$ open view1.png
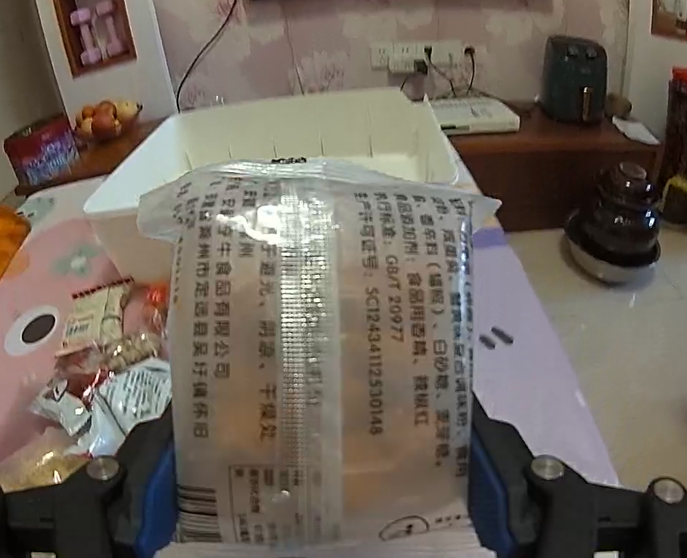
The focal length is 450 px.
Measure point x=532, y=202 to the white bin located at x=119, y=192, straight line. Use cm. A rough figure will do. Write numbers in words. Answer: one hundred thirty-six centimetres
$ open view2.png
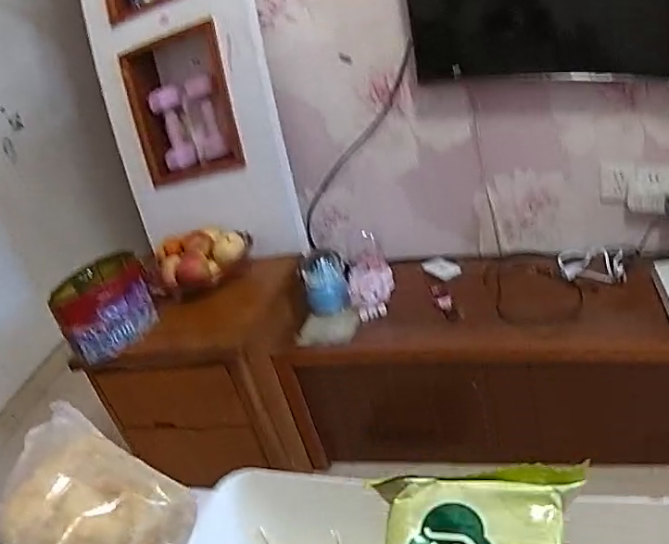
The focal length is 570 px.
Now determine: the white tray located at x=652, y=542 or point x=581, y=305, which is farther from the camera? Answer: point x=581, y=305
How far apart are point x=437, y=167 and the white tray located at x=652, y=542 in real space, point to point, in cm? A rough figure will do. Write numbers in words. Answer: one hundred eighteen centimetres
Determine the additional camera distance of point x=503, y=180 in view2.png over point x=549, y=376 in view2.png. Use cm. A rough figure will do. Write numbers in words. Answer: twenty-five centimetres
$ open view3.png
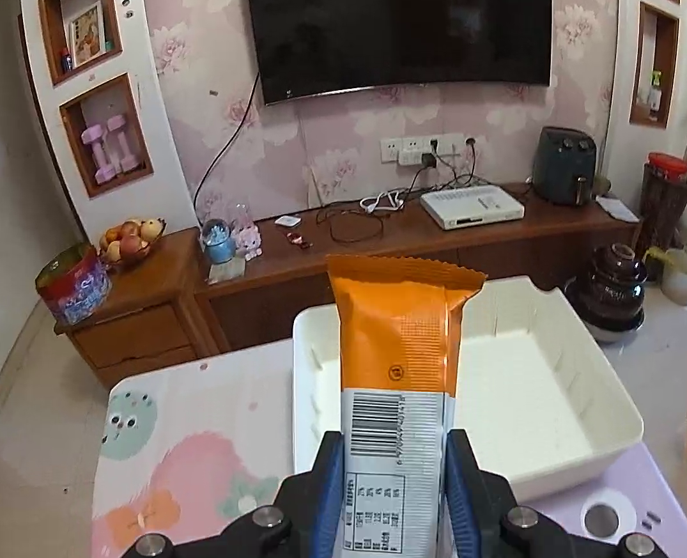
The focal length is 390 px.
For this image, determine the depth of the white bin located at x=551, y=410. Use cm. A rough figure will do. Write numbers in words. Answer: thirty-nine centimetres
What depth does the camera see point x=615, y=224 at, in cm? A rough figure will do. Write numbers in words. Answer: one hundred twenty-nine centimetres
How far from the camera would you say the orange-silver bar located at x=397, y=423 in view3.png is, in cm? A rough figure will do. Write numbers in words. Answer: ten centimetres
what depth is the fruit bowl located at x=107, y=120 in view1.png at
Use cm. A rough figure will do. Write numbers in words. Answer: one hundred twenty-four centimetres
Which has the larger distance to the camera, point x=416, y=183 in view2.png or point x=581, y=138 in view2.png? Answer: point x=416, y=183 in view2.png
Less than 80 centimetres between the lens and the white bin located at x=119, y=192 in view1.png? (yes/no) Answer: yes
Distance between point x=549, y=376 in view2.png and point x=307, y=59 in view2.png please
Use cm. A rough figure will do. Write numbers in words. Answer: ninety-three centimetres
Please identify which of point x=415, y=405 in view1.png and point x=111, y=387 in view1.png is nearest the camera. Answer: point x=415, y=405 in view1.png
